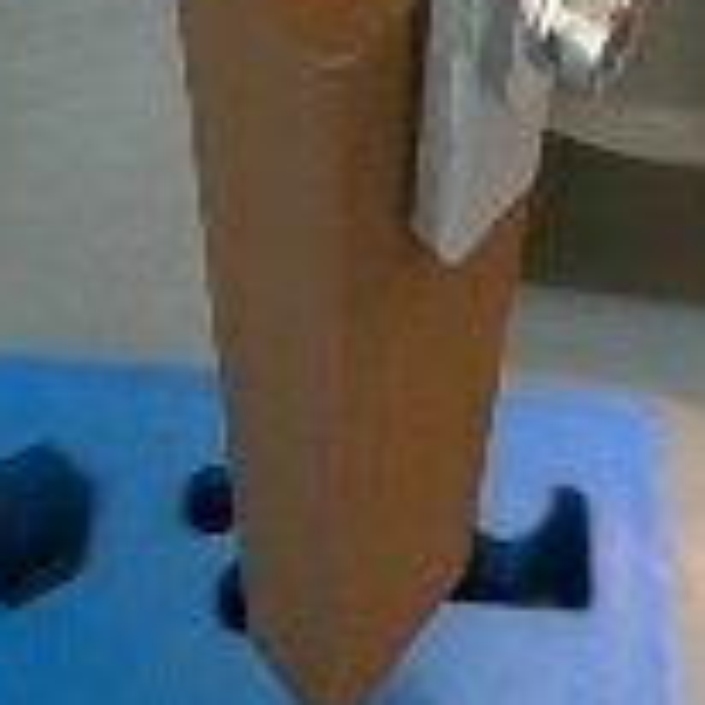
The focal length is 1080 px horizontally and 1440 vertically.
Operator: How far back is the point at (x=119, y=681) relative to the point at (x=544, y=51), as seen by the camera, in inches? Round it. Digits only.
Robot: 6
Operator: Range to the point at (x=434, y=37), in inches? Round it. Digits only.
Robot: 5
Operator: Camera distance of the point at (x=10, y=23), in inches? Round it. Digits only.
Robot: 19
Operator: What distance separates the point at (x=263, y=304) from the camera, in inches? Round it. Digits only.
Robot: 7
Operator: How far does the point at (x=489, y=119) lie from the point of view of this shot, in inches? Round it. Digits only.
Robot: 6
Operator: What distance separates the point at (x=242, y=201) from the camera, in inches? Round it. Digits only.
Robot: 6
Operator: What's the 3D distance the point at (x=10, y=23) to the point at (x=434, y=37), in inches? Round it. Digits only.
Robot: 16
